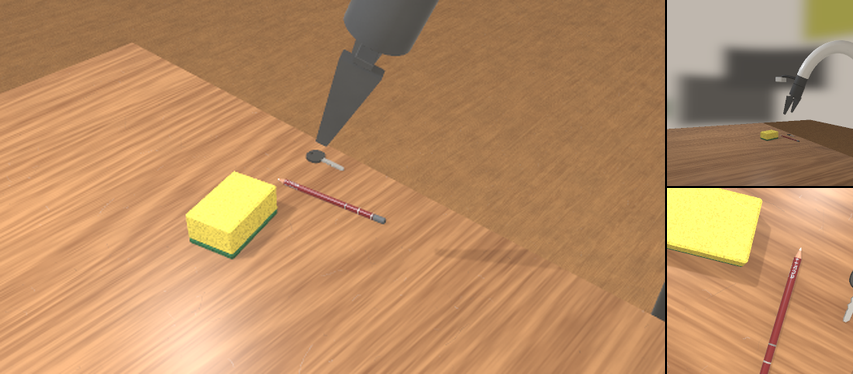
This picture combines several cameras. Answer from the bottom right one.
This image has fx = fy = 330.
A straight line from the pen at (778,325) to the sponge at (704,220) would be 0.114 m long.
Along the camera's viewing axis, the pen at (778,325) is 0.306 m out.
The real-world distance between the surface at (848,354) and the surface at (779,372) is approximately 0.066 m.
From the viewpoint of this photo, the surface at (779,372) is 0.311 m away.
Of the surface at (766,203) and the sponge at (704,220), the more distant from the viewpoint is the surface at (766,203).
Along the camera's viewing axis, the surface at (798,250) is 0.319 m out.
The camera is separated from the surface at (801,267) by 0.319 m.
